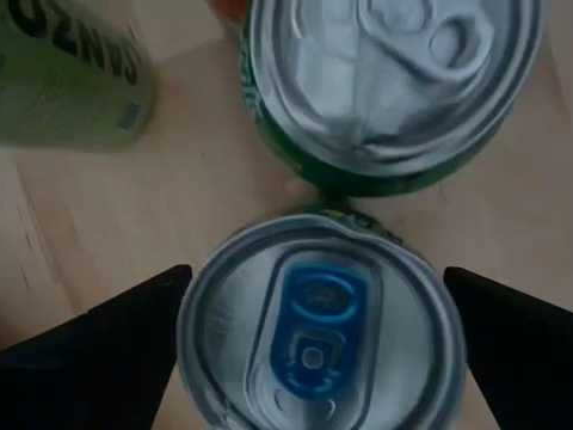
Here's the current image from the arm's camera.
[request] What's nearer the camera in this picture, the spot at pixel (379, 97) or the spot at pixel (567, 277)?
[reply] spot at pixel (379, 97)
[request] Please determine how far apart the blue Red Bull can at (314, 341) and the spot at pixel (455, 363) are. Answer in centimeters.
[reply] 2.5
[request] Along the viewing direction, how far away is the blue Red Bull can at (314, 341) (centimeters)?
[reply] 6.9
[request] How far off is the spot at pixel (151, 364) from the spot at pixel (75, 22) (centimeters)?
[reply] 12.1
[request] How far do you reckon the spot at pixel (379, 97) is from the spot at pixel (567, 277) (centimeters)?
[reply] 18.2
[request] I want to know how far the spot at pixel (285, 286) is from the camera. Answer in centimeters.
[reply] 6.9
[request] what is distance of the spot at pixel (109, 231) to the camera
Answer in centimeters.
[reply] 21.2
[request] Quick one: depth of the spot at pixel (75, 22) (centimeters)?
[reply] 13.4
